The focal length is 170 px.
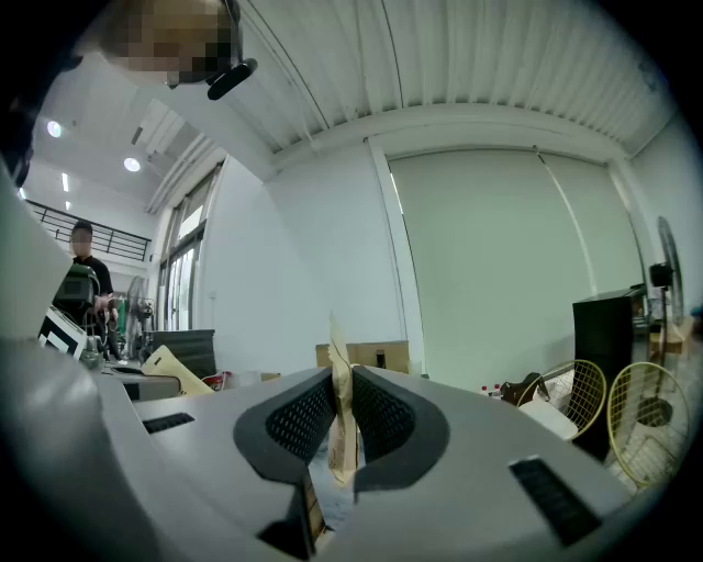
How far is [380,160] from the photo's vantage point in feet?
3.84

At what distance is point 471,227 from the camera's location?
105.0 cm

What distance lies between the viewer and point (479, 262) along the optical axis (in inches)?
39.29

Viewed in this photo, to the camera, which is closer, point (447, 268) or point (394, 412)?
point (394, 412)

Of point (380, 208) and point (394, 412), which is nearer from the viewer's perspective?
point (394, 412)

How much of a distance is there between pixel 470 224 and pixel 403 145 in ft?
3.19

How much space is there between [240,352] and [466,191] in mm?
2432

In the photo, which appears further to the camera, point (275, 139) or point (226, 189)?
point (226, 189)

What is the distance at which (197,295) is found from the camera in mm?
1649

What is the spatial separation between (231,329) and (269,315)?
555 millimetres

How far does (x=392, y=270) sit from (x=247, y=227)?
1.52 meters

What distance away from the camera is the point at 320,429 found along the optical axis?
7.8 centimetres

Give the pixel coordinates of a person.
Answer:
(100, 271)

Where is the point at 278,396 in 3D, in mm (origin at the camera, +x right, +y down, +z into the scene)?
(-33, 53, 64)

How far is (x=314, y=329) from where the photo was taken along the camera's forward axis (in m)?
1.12

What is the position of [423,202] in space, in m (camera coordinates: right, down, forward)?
(0.577, -0.642, 1.193)

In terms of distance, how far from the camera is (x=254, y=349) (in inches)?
49.66

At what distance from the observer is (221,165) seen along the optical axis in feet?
8.75
